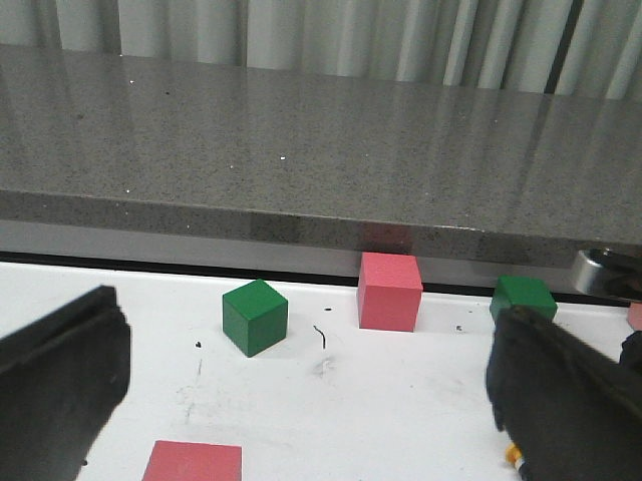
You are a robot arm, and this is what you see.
distance the point at (589, 401) and the point at (77, 335)
Report lengths in cm. Reply in plain English.
Answer: Best guess: 7.8 cm.
the depth at the point at (313, 465), in cm? Reply in plain English.
Answer: It's roughly 38.9 cm from the lens.
When you look at this picture and think about how far things are from the camera, which would you say is nearer, the point at (407, 260) or the point at (589, 401)? Reply in plain English.
Answer: The point at (589, 401) is closer to the camera.
does the camera sit more than 40 cm from the point at (426, 312)
Answer: Yes.
Between the point at (17, 265) and the point at (168, 412), which is at greater depth? Reply in plain English.
Answer: the point at (17, 265)
What distance is there between the point at (407, 260) and the point at (168, 412), in cm? Reply in plain English.
Answer: About 28.3 cm apart.
